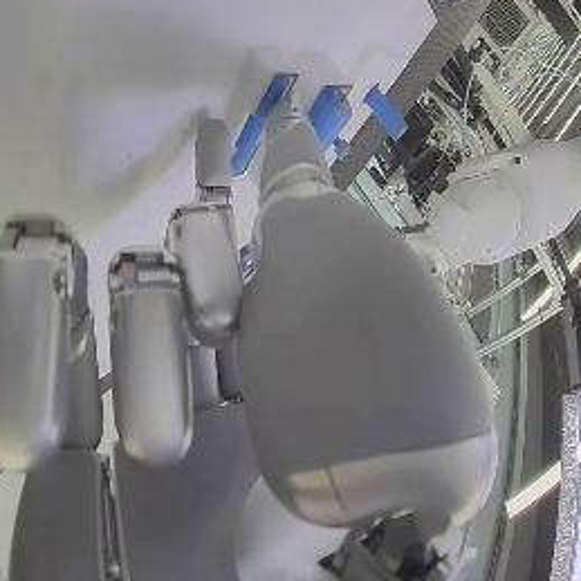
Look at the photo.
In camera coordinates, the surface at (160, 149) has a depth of 10.6 cm.
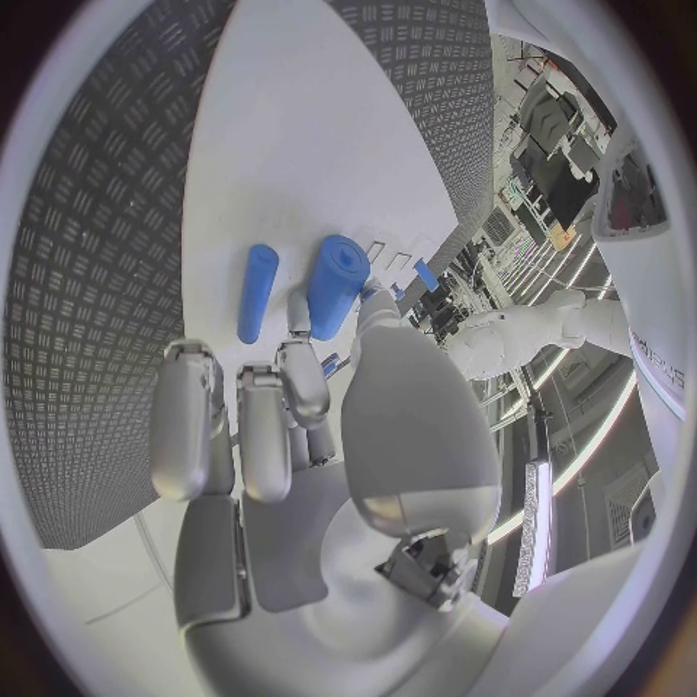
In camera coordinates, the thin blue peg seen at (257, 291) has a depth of 8.5 cm.
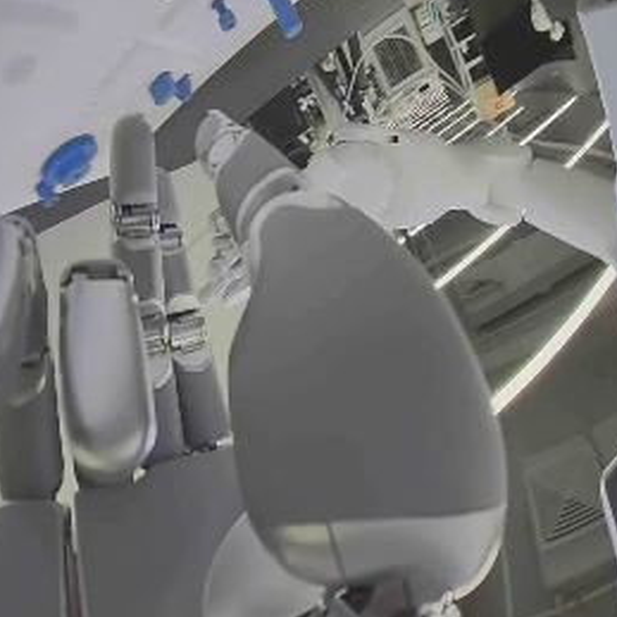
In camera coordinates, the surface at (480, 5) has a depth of 189.8 cm.
